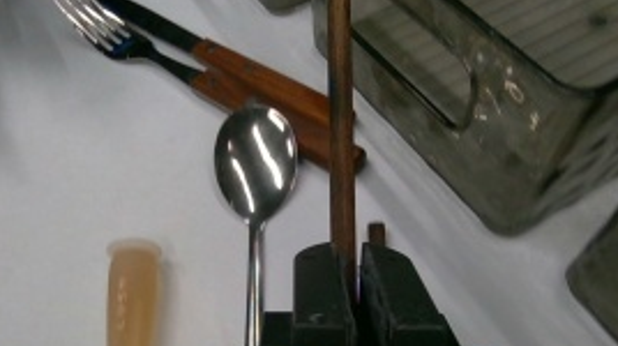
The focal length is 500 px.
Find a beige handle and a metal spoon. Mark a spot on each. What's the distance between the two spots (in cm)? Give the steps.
Beige handle: pixel (137, 266), depth ≈ 19.4 cm
Metal spoon: pixel (254, 139), depth ≈ 21.1 cm
Gap in the image plane ≈ 6.9 cm
Depth gap = 21.1 − 19.4 = 1.7 cm
Distance = √(gap in the image plane² + depth gap²) = √(6.9² + 1.7²) = 7.1 cm
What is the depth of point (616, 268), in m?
0.157
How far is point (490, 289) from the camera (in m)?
0.187
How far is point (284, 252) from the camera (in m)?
0.204
